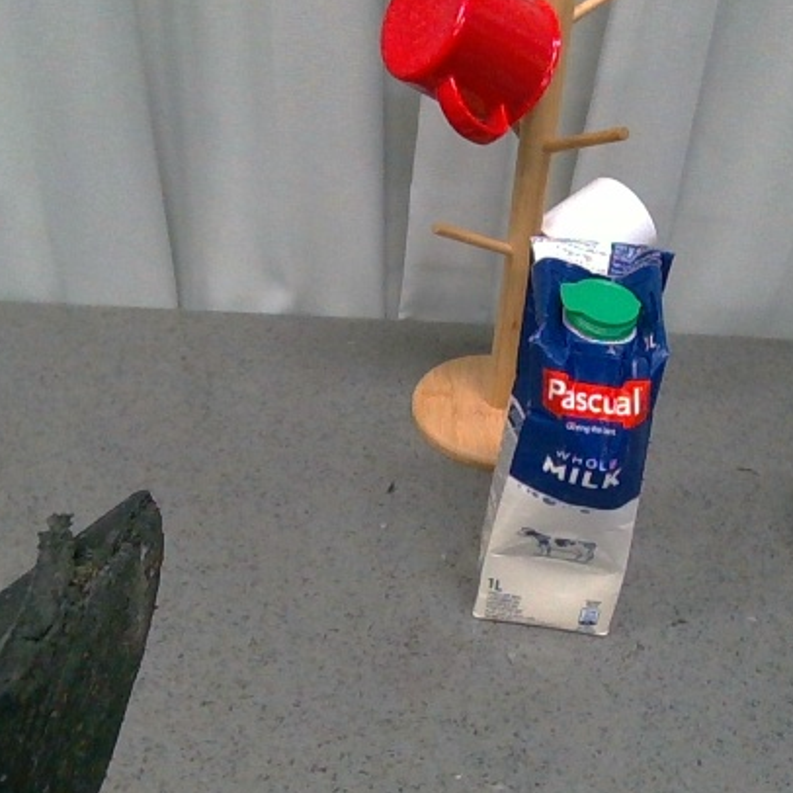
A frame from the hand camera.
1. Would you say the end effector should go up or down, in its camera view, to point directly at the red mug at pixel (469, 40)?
up
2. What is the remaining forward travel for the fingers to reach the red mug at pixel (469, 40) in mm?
approximately 328 millimetres
